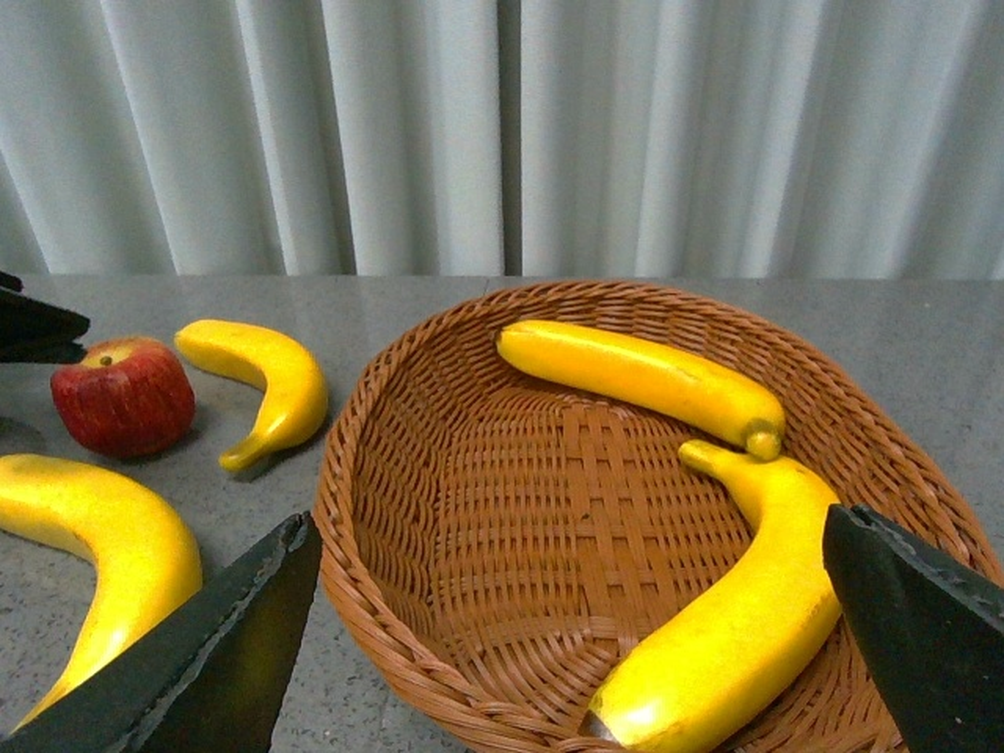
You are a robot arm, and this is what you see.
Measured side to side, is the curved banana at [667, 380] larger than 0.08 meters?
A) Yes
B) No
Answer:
B) No
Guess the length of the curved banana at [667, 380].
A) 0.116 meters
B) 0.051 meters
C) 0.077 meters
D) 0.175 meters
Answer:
D) 0.175 meters
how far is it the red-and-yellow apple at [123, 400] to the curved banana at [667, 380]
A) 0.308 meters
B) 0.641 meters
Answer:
A) 0.308 meters
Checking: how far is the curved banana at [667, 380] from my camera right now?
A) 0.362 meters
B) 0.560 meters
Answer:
A) 0.362 meters
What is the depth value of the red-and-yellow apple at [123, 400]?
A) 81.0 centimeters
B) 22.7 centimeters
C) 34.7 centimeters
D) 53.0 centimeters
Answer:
C) 34.7 centimeters
